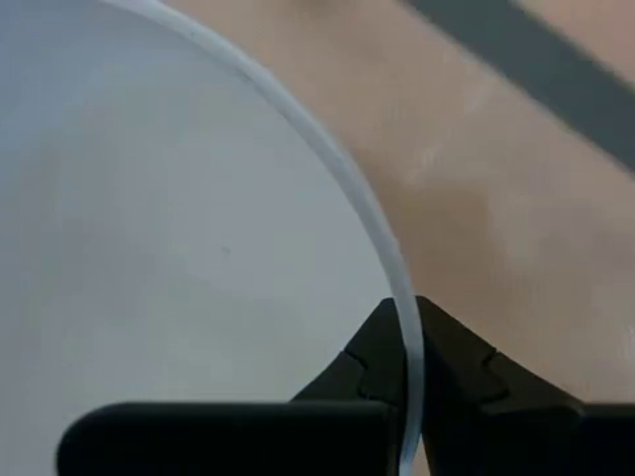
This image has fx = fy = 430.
In the depth comparison of the spot at (580, 265) and the spot at (311, 299), the closer one is the spot at (311, 299).
The spot at (564, 279) and the spot at (547, 222) sit about 2.3 cm from each other.
From where the picture was taken, the spot at (634, 132) is about 14.5 cm away.
Between the spot at (128, 127) and the spot at (547, 222), the one closer to the camera is the spot at (128, 127).
The spot at (326, 107) lies at roughly 17.9 cm from the camera.
Seen from the camera, the spot at (564, 279) lies at a depth of 15.6 cm.
